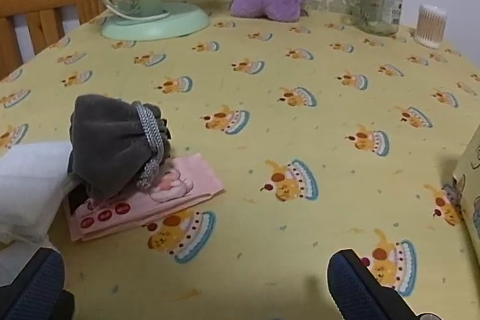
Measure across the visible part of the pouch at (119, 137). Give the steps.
Actual size ≈ 5.1 cm
Opposite edges: (118, 195), (120, 100)
Apparent size = sqrt((120 - 118)^2 + (195 - 100)^2) = 95 px
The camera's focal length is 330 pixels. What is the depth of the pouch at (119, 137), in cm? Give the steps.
Distance = focal length * actual size / apparent size = 330 * 5.1 / 95 = 17.7 cm
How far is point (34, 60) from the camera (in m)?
0.41
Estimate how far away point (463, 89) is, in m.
0.31
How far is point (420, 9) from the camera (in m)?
0.42
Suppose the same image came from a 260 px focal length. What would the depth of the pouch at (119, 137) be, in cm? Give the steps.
Distance = focal length * actual size / apparent size = 260 * 5.1 / 95 = 14.0 cm
